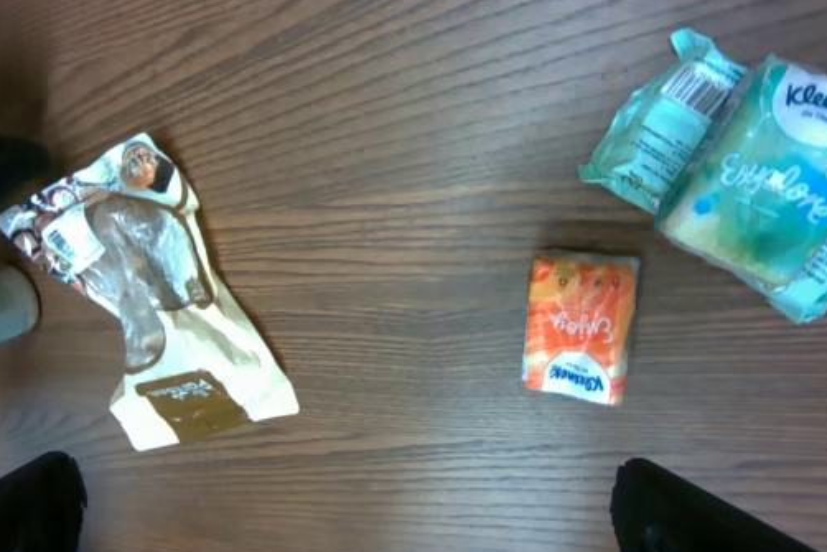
Operator: tcp to the green packet at x=663, y=119 along the approach axis, how far
Answer in cm. Answer in a sentence.
Robot: For the fingertips to be even with the green packet at x=663, y=119, the arm must advance 17.5 cm.
Operator: I want to touch the barcode label at x=696, y=89. How should I move, in my own frame in cm? Answer in a sentence.
Robot: The arm brings its fingertips to the barcode label at x=696, y=89 by translating the gripper 14.4 cm to the right, 5.4 cm up and 17.2 cm forward.
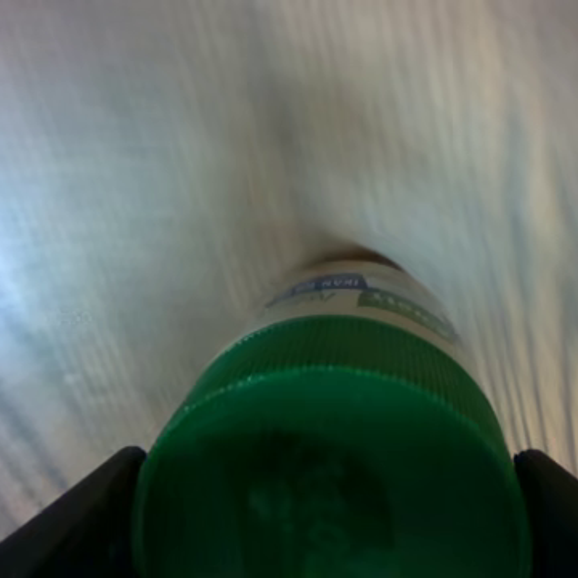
Operator: I want to touch the green-lidded bottle. How should I move, in my own frame in cm? Answer in a sentence.
Robot: The arm brings its fingertips to the green-lidded bottle by translating the gripper 0.2 cm to the left, 1.7 cm up and 1.6 cm back.
